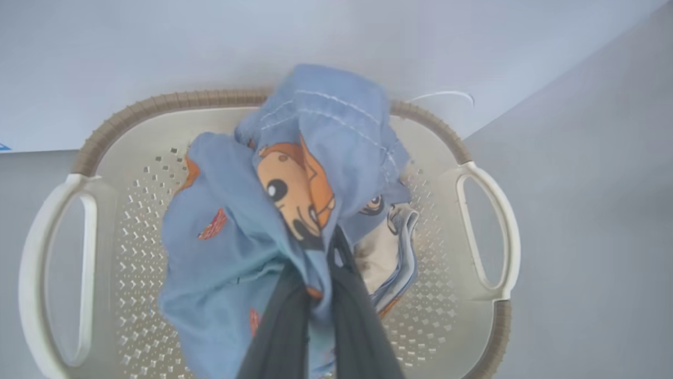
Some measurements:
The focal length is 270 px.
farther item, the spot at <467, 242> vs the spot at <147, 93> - The spot at <467, 242>.
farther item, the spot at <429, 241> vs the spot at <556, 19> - The spot at <429, 241>.
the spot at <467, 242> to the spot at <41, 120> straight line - 0.38 meters.
